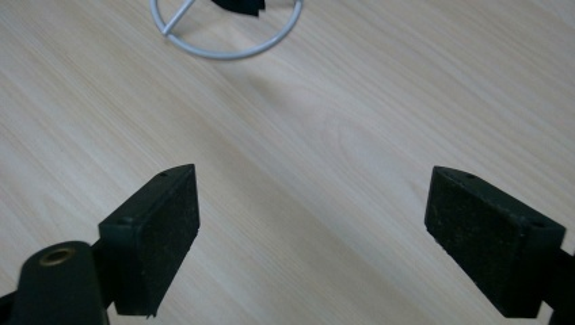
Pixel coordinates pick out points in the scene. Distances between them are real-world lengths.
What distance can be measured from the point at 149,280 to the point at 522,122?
0.297 metres

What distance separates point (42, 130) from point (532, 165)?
39.4 cm

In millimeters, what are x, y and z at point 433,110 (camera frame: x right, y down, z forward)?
(123, -44, 246)

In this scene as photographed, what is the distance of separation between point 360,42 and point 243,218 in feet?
0.596

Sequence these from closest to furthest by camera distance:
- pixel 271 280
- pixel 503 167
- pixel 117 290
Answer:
pixel 117 290 < pixel 271 280 < pixel 503 167

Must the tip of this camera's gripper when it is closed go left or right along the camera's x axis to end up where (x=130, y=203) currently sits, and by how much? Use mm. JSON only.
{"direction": "left", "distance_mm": 46}

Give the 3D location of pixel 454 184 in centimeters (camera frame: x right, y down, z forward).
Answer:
(4.8, 0.6, 8.4)

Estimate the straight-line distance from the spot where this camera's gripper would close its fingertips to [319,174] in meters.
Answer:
0.119

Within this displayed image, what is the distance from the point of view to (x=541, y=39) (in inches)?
10.46

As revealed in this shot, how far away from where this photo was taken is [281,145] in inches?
9.25

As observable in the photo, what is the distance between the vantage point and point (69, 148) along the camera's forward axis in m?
0.230

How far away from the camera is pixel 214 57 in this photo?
0.250 meters

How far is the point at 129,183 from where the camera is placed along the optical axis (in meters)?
0.224

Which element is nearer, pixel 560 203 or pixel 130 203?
pixel 130 203

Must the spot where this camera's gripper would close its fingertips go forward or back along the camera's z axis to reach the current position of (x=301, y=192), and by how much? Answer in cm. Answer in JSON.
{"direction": "forward", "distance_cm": 11.4}

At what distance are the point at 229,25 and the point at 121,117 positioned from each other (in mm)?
122

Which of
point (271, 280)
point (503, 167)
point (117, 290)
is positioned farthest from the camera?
point (503, 167)

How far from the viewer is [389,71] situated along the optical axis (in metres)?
0.254

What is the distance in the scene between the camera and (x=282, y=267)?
213 millimetres

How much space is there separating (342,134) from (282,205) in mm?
74

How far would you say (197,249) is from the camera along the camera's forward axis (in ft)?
0.701

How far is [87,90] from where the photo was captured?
0.243 m

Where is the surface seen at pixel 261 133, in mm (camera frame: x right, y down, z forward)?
(-21, -23, 237)

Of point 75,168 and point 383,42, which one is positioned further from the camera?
point 383,42

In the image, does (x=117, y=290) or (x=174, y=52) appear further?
(x=174, y=52)

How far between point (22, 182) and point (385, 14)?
1.089 ft

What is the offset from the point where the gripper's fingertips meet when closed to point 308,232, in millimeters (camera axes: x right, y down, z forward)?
(7, 46, 107)
